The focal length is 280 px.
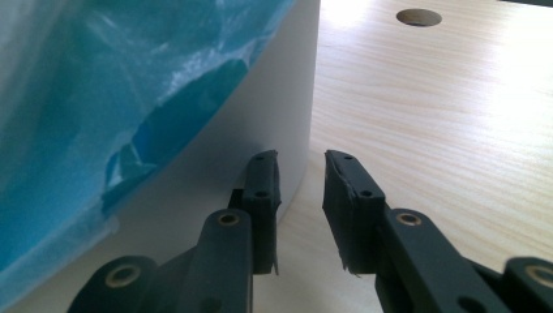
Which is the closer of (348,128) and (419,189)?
(419,189)

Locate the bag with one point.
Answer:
(131, 84)

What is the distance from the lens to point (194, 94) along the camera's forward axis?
0.243 feet

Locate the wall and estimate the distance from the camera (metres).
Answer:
[261,111], 0.099 metres

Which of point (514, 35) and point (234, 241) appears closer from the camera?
point (234, 241)

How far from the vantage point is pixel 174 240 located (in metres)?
0.086

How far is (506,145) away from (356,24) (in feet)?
0.684

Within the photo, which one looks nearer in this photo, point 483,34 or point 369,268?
point 369,268

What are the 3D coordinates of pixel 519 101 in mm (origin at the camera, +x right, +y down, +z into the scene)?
(197, -45, 228)

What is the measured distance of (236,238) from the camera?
0.207ft

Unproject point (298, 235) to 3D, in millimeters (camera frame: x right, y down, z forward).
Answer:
(13, 48, 170)

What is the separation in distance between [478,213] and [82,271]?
0.196 m

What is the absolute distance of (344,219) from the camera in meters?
0.082

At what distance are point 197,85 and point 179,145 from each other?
0.026 meters

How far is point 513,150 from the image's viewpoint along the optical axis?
0.643 feet

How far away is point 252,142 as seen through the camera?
0.333 ft

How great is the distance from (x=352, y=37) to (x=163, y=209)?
297 millimetres

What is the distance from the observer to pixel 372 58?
281 mm

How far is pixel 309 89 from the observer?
0.159 meters
